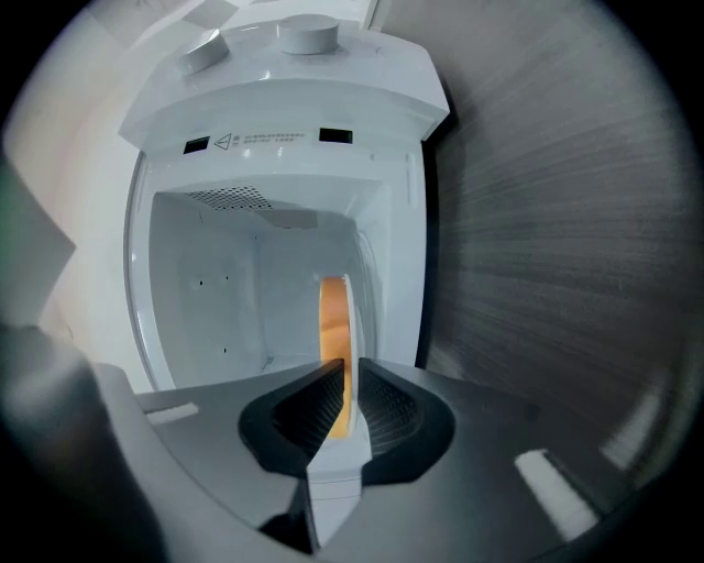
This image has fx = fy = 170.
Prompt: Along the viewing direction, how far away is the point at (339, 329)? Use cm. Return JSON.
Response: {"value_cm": 11}

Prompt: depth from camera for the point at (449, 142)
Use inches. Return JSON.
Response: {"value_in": 4}

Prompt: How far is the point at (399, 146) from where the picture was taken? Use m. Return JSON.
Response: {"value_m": 0.10}

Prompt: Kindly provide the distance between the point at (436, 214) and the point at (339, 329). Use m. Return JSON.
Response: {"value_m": 0.11}

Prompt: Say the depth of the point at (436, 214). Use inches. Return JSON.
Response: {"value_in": 5}

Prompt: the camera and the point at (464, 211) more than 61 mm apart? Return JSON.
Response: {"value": true}

